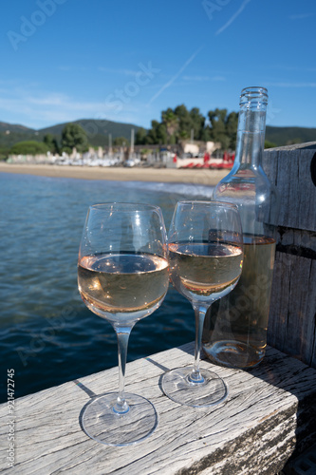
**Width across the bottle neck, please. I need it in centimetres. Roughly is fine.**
Approximately 3cm.

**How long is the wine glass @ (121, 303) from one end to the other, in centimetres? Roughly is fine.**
Approximately 20cm.

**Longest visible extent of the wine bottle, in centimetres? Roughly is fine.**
Approximately 31cm.

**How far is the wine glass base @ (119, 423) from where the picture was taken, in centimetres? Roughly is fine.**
Approximately 49cm.

